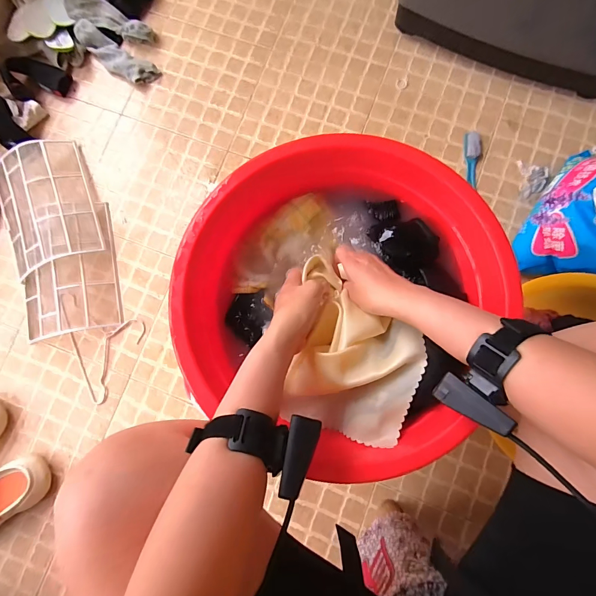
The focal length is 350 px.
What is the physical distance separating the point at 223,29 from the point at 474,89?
0.663m

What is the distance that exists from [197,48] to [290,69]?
0.260 meters

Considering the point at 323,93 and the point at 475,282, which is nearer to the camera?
the point at 475,282

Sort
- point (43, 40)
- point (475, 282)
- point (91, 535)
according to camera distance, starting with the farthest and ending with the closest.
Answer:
1. point (43, 40)
2. point (475, 282)
3. point (91, 535)

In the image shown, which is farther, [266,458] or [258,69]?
[258,69]

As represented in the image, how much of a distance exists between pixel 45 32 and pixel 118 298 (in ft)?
2.301

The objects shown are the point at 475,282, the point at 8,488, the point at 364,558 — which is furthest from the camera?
the point at 8,488

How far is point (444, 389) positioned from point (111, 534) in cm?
31.3

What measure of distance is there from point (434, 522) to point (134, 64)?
1.296 meters

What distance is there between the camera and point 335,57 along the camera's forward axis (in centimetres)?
89.1

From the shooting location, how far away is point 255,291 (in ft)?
1.576

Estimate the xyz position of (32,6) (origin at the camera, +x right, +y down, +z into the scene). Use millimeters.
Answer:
(-665, -727, 871)

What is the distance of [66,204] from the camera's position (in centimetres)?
84.4

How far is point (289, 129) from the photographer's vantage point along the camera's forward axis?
2.883ft

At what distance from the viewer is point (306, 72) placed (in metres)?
0.889

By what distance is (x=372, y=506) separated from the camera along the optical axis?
0.753 metres

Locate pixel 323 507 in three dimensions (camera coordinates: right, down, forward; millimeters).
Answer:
(56, 457, 761)

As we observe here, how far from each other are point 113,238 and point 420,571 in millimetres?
897

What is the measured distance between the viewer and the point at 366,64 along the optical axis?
2.905 ft

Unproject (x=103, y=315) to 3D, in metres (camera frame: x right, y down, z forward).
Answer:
(-0.474, 0.043, 0.849)

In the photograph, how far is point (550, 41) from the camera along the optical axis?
33.36 inches

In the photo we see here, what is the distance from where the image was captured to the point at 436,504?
0.752 m

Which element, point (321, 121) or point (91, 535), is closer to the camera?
point (91, 535)
